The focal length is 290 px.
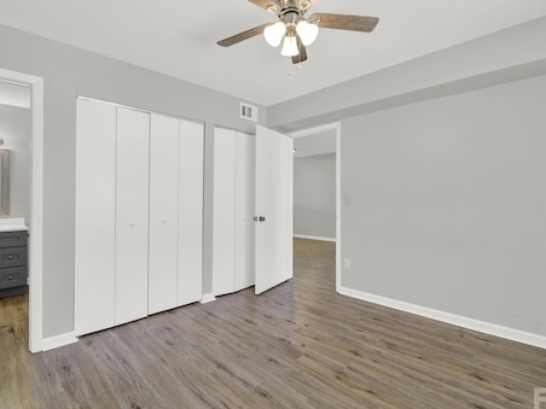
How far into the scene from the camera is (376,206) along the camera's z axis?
3420mm

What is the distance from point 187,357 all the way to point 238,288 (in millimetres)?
1584

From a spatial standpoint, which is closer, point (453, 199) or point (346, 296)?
point (453, 199)

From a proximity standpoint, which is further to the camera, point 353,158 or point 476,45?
point 353,158

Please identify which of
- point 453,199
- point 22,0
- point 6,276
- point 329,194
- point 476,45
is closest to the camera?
point 22,0

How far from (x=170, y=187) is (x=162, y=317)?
134cm

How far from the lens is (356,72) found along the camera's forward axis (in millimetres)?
3017

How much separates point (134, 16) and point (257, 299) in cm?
300

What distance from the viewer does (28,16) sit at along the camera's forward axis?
2056 mm

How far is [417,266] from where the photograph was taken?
3.10m

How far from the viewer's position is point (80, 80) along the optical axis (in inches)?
97.7

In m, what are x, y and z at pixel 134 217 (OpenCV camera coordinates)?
(-1.36, 0.13, 2.84)

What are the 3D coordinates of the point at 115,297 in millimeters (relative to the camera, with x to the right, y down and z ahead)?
(-1480, 871, 2714)

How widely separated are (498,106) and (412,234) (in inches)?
56.0

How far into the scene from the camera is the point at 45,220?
7.64 feet

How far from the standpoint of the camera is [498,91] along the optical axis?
8.52 ft

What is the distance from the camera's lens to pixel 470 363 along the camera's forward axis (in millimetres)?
2165

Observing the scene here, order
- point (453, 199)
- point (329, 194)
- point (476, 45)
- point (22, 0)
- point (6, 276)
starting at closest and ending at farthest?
point (22, 0) < point (476, 45) < point (453, 199) < point (6, 276) < point (329, 194)

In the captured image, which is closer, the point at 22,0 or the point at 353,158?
the point at 22,0

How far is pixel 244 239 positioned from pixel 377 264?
1.69m

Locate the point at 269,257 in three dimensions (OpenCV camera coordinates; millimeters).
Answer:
(-41, 701, 3834)

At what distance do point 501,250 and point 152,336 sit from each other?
3.21 m

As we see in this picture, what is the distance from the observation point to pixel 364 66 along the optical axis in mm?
2875
